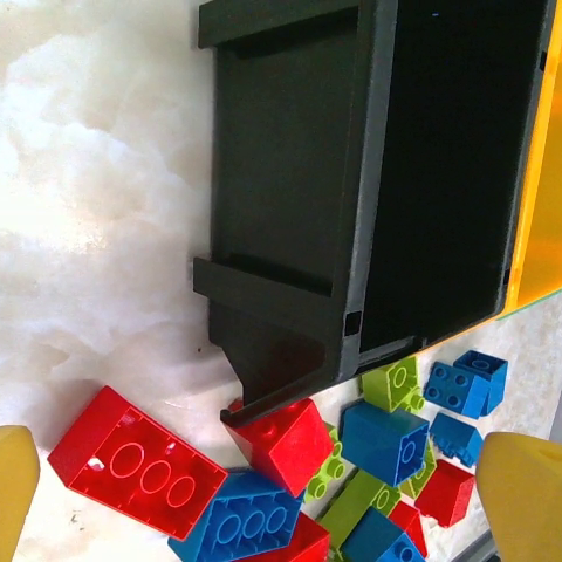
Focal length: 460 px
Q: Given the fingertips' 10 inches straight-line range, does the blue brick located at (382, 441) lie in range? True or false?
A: True.
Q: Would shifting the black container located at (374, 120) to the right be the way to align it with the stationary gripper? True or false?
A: False.
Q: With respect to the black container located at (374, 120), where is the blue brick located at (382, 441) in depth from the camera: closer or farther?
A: Farther.
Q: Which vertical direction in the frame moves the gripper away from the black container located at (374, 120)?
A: Down.
